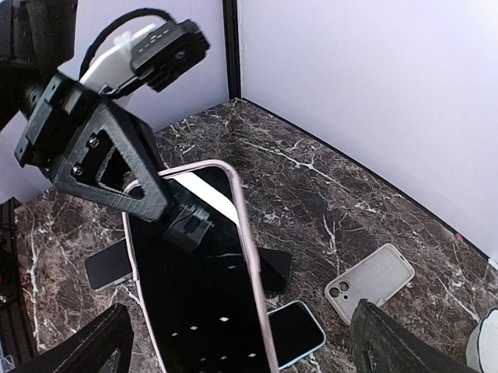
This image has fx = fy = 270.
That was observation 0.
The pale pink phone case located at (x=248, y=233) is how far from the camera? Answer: 14 centimetres.
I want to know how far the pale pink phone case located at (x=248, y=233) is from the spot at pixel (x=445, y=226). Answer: 52 centimetres.
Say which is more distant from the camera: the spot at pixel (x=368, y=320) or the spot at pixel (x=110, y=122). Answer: The spot at pixel (x=110, y=122).
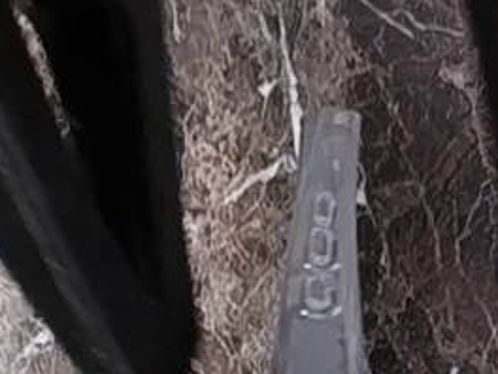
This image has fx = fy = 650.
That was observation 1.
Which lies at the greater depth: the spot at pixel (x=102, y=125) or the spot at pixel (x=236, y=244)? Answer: The spot at pixel (x=236, y=244).
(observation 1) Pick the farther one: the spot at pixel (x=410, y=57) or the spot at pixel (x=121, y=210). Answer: The spot at pixel (x=410, y=57).
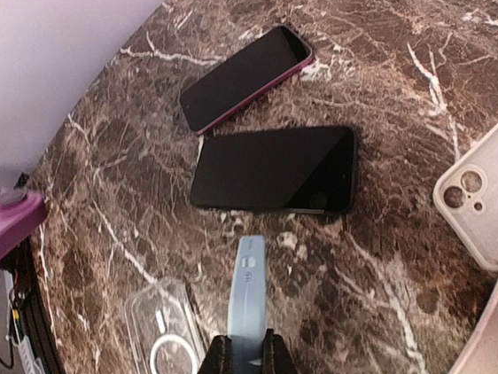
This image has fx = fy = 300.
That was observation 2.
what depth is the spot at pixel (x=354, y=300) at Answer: 19 centimetres.
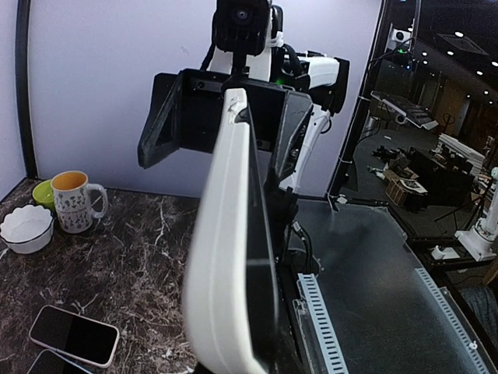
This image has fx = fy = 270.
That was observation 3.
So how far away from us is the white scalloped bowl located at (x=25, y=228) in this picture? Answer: 47 centimetres.
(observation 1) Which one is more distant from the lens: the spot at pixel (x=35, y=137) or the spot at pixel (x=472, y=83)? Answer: The spot at pixel (x=472, y=83).
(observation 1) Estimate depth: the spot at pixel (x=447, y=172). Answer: 32 centimetres.
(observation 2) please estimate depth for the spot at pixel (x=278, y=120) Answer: 27 centimetres.
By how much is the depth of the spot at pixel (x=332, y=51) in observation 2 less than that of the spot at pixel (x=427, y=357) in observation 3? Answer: 11 centimetres.
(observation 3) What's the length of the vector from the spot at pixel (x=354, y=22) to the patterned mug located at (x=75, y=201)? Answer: 82 centimetres.
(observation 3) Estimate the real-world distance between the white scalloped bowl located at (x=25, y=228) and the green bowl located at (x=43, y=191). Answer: 11 centimetres.
